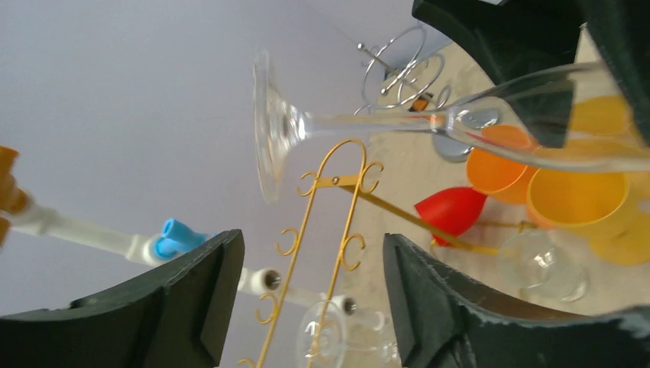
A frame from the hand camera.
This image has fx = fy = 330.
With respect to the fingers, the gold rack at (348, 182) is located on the right.
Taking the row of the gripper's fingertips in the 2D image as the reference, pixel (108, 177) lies above it.
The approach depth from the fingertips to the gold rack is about 15.9 cm.
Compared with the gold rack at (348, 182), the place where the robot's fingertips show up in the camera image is lower.
